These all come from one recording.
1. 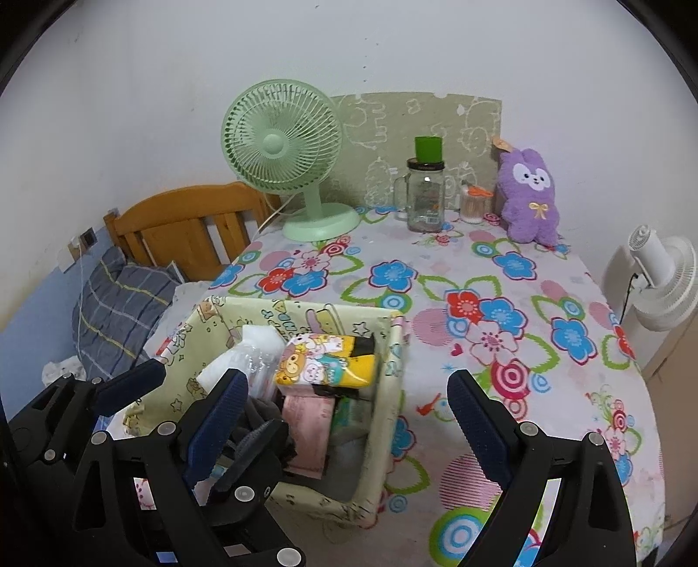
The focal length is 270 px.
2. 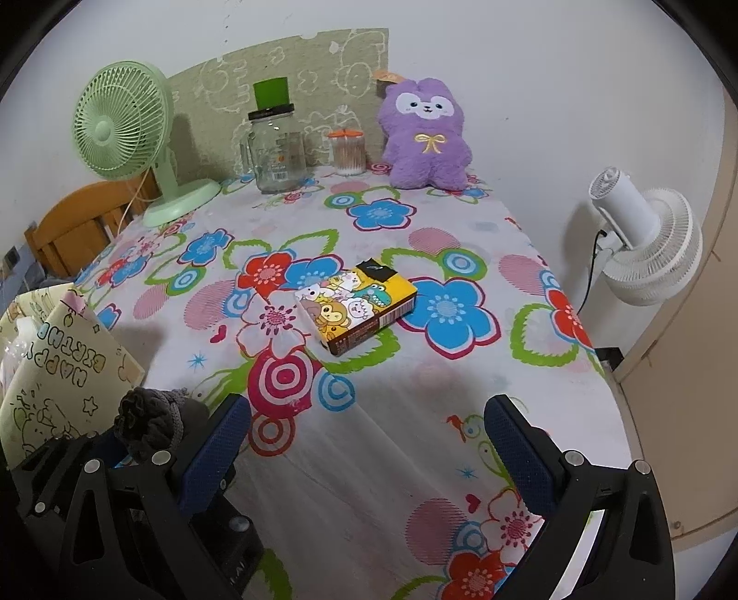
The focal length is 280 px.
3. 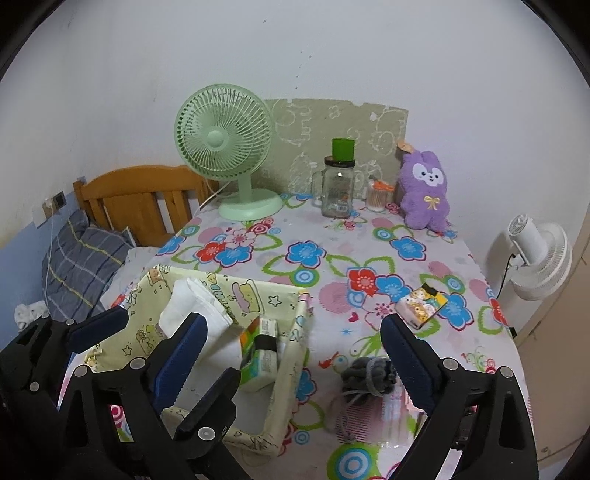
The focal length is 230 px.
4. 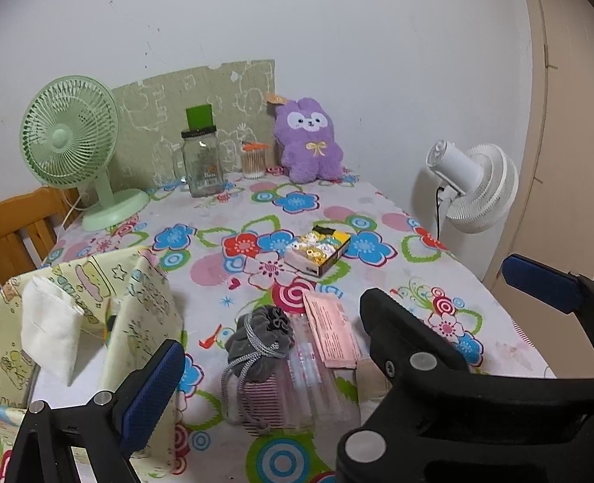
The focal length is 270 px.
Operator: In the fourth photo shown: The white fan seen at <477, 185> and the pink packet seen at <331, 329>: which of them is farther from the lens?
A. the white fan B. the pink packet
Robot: A. the white fan
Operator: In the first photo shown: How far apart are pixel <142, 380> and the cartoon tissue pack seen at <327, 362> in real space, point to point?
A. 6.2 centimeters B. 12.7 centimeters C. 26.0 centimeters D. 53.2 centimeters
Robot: B. 12.7 centimeters
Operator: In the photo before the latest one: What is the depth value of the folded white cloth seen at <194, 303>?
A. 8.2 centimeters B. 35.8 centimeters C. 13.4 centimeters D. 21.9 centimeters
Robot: D. 21.9 centimeters
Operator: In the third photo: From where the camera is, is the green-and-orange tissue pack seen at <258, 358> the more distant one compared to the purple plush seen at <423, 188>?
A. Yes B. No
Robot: B. No
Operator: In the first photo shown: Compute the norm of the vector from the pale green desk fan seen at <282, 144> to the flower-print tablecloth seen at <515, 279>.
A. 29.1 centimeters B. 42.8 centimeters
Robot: B. 42.8 centimeters
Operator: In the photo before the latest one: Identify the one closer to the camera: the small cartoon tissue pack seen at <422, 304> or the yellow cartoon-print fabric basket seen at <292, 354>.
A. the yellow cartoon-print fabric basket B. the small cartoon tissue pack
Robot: A. the yellow cartoon-print fabric basket
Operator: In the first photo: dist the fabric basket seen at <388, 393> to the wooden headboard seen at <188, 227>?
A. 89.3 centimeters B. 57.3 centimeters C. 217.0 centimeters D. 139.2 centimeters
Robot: A. 89.3 centimeters
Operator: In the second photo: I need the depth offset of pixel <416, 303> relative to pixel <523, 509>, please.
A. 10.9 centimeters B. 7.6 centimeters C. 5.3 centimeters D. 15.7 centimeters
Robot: A. 10.9 centimeters
